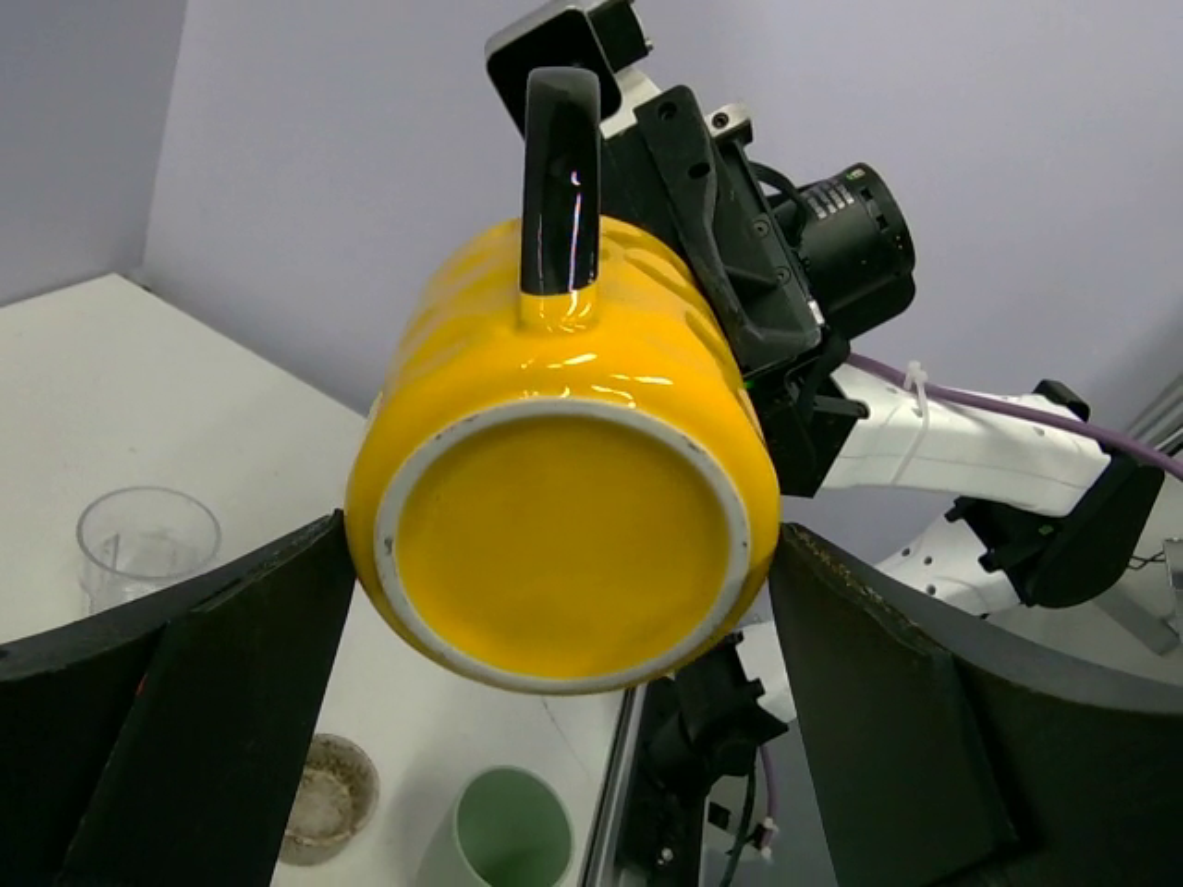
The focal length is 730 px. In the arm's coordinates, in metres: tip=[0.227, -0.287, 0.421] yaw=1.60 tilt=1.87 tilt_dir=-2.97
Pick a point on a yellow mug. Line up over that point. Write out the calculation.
Yellow mug: at (564, 499)
Where the gripper would land: below the picture
Gap right in the picture ≈ -0.007 m
Gap up in the picture ≈ -0.017 m (measured parallel to the ground, though from here the point appears above the landing spot)
Picture right, in the arm's axes = (cos(yaw), sin(yaw)) = (cos(1.60), sin(1.60)) = (-0.029, 1.000)
Picture up, in the arm's axes = (-sin(yaw), cos(yaw)) = (-1.000, -0.029)
Move = gap right × picture right + gap up × picture up = -0.007 × (-0.029, 1.000) + (-0.017) × (-1.000, -0.029) = (0.017, -0.007) m
Goal = tip + move = (0.227, -0.287) + (0.017, -0.007) = (0.244, -0.294) m
Distance to move = √(0.017² + (-0.007)²) = 0.018 m
Already lined up (within 0.02 m)? 0.018 < 0.02, so yes
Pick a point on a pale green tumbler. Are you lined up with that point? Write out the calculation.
Pale green tumbler: at (503, 836)
Where the gripper would land: below the picture
Gap right in the picture ≈ 0.114 m
Gap up in the picture ≈ 0.147 m
Picture right, in the arm's axes = (cos(yaw), sin(yaw)) = (cos(1.60), sin(1.60)) = (-0.029, 1.000)
Picture up, in the arm's axes = (-sin(yaw), cos(yaw)) = (-1.000, -0.029)
Move = gap right × picture right + gap up × picture up = 0.114 × (-0.029, 1.000) + 0.147 × (-1.000, -0.029) = (-0.150, 0.110) m
Goal = tip + move = (0.227, -0.287) + (-0.150, 0.110) = (0.077, -0.177) m
Distance to move = √((-0.150)² + 0.110²) = 0.186 m
Lined up (within 0.02 m)? 0.186 ≥ 0.02, so no
